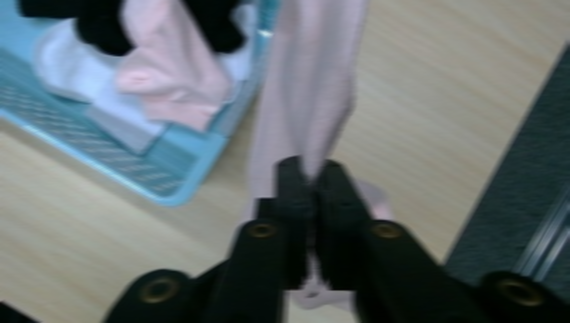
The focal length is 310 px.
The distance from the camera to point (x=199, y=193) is 301 mm.
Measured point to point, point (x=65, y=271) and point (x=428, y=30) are 434 mm apart.
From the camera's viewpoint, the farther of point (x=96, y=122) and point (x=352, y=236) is point (x=96, y=122).
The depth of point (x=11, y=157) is 297 mm.
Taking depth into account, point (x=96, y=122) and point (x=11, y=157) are 99 mm apart.
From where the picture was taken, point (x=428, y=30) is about 309 mm away.
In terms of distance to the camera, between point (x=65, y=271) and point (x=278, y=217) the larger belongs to point (x=65, y=271).
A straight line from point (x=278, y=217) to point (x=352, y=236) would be 19 mm long.
